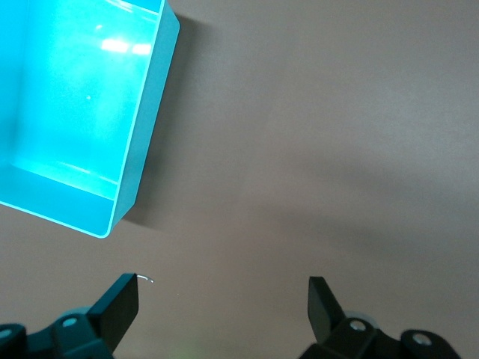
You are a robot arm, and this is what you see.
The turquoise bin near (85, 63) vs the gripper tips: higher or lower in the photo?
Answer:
higher
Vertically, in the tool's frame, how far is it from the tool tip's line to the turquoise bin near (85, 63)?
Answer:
up by 21.9 cm
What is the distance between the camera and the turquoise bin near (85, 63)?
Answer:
43.8 cm
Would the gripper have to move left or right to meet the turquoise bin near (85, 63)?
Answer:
left
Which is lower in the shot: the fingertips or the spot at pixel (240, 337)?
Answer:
the spot at pixel (240, 337)
